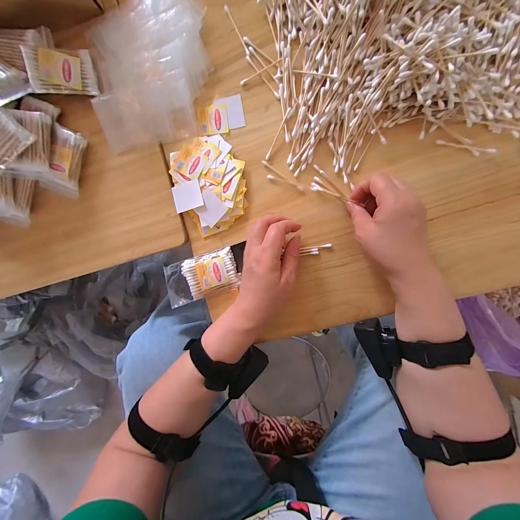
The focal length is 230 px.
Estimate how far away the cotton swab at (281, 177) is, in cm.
31.8
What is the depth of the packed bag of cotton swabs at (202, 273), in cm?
34.1
